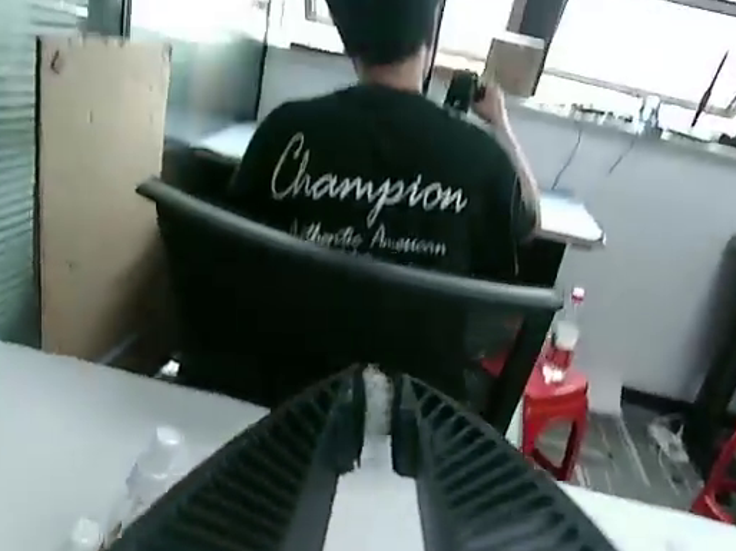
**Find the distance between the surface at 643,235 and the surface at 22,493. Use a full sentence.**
The surface at 643,235 and the surface at 22,493 sit about 198 centimetres from each other.

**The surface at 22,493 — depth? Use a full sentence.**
The depth of the surface at 22,493 is 54 centimetres.

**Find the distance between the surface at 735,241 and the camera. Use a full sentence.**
From where the picture was taken, the surface at 735,241 is about 204 centimetres away.

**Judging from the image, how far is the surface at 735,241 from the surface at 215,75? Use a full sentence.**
The estimated distance from the surface at 215,75 to the surface at 735,241 is 169 centimetres.

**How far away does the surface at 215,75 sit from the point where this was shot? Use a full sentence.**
From the lens, the surface at 215,75 is about 185 centimetres away.

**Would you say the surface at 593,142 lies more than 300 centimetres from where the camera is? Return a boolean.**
false

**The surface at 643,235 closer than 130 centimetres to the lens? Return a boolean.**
false

